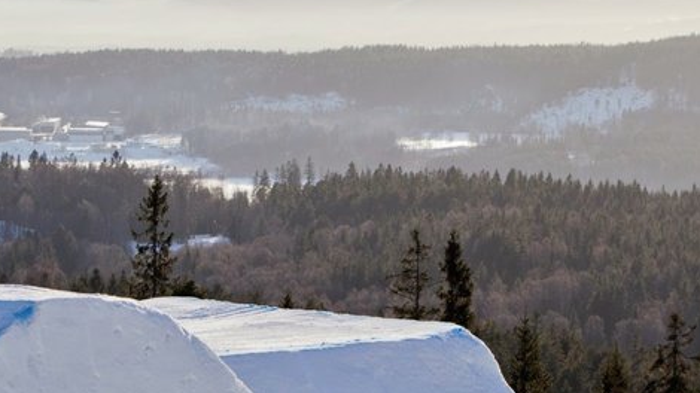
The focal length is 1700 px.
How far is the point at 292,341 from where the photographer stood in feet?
77.3

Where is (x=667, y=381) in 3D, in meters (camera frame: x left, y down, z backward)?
(-11.18, 6.52, -59.05)

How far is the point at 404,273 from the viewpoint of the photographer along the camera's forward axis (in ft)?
204

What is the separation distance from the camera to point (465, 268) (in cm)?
6161

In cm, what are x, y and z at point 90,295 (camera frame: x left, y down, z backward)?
(199, 76, -1321)

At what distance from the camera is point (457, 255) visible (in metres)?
62.5

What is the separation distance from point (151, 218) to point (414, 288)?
11263mm

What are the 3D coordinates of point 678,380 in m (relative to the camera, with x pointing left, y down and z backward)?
(-11.42, 6.39, -58.35)

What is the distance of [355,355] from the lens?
75.9 feet

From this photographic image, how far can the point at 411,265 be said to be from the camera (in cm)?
6366

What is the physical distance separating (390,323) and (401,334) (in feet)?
4.53

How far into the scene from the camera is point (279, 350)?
22571mm

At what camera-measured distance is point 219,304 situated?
28.0 meters

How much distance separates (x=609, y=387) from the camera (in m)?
57.8
